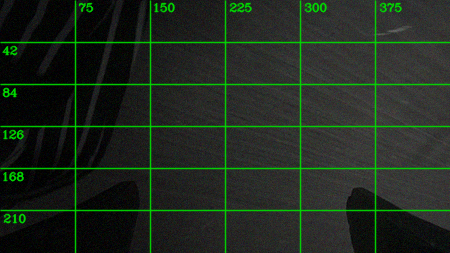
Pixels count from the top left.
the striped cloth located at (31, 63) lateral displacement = left 7.8 cm
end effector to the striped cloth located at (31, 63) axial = 2.9 cm
